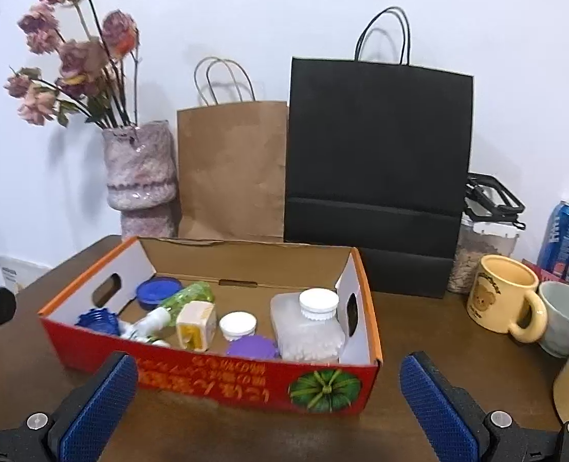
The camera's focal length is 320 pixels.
Looking at the point at [131, 454] and the point at [286, 418], what sits nearer the lens is the point at [131, 454].
From where the picture was taken, the point at [171, 124] is about 21.6 inches away.
The distance separating the point at [212, 99] and the point at [286, 418] is roughly 19.9 inches.
The nearer to the camera, of the point at [511, 330] and the point at [442, 38], is the point at [511, 330].
The point at [212, 99] and the point at [56, 318] differ in depth, and the closer of them is the point at [56, 318].
